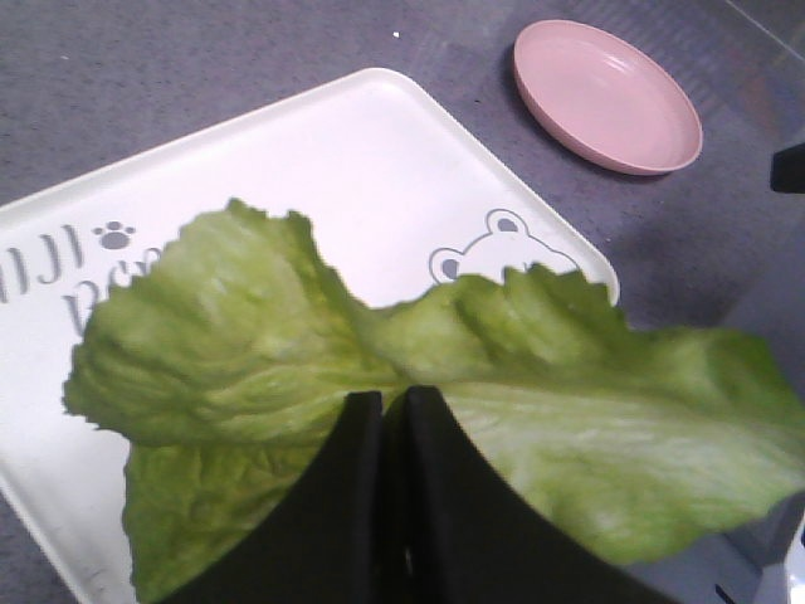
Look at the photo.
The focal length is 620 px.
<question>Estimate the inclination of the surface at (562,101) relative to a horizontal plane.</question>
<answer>4°</answer>
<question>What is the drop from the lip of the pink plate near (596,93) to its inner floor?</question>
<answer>21 millimeters</answer>
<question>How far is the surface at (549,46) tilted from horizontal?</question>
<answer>26°</answer>
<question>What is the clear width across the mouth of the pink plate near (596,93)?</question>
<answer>183 millimeters</answer>
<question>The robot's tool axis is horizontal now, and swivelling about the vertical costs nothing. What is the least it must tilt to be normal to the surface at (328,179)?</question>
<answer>89°</answer>
